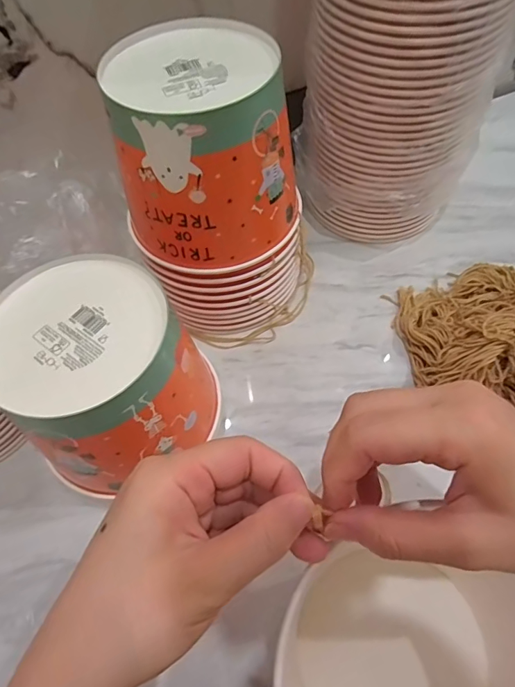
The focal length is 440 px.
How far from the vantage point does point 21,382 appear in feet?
0.932

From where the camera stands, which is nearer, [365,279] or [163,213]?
[163,213]

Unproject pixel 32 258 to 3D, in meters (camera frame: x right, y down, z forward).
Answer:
(-0.209, -0.079, 0.412)

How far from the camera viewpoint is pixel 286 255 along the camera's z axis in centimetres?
41.9

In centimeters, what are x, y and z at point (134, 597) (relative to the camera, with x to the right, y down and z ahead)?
(-4.7, 9.7, 16.9)

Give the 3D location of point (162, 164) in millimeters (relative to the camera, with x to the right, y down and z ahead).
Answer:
(-68, -126, 314)

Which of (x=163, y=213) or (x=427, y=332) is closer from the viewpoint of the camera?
(x=163, y=213)

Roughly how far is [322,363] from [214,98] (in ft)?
0.827

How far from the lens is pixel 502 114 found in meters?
0.627

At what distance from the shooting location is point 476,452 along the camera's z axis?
175 mm

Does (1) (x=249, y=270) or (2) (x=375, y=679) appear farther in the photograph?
(1) (x=249, y=270)

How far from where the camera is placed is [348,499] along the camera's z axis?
0.674 ft

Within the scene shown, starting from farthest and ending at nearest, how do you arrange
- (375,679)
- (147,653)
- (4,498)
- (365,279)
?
(365,279) → (4,498) → (375,679) → (147,653)

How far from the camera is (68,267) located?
0.328 metres

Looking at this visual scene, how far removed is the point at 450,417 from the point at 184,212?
0.249 metres

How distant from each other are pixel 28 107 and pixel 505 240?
52.5cm

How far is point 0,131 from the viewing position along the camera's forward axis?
43.2 centimetres

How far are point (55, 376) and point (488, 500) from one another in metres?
0.252

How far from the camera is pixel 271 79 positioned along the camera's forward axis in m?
0.303

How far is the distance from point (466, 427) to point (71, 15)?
0.457m

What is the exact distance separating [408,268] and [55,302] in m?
0.371

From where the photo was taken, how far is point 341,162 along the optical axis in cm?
45.5

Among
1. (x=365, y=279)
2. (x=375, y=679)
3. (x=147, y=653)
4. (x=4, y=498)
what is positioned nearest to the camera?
(x=147, y=653)
